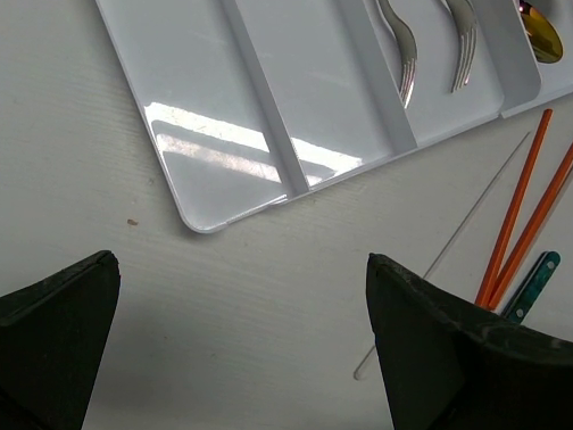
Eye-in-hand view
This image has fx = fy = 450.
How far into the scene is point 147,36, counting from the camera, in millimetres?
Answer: Roughly 289mm.
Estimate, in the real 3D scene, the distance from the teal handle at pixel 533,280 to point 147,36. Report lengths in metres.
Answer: approx 0.336m
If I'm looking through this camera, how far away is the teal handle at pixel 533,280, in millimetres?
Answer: Somewhere near 355mm.
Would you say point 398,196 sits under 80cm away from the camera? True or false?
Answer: true
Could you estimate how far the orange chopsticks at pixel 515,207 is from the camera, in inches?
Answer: Around 14.0in.
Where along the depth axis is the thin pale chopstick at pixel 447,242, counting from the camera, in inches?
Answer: The depth is 13.5in.
